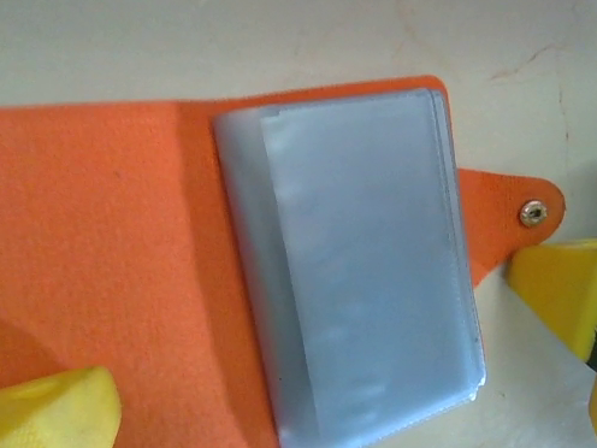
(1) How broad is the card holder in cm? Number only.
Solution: 6.5
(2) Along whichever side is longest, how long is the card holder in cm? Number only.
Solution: 9.2
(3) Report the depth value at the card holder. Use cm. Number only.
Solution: 12.3
